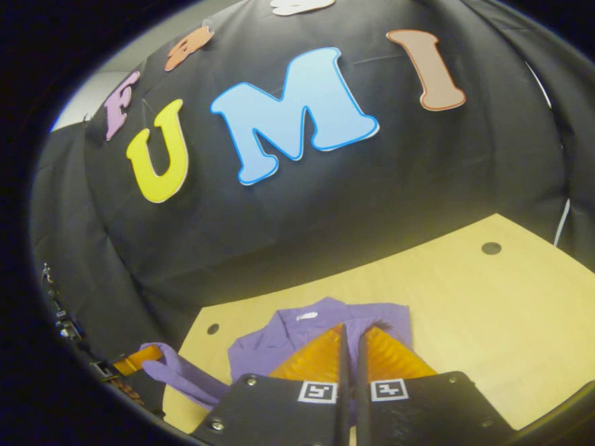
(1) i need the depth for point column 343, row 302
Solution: 450 millimetres.
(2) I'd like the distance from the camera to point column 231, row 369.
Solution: 371 millimetres.
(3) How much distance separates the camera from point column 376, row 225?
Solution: 496 millimetres.
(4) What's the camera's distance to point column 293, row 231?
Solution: 533 millimetres.
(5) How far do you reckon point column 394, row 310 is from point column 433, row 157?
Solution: 396 millimetres.
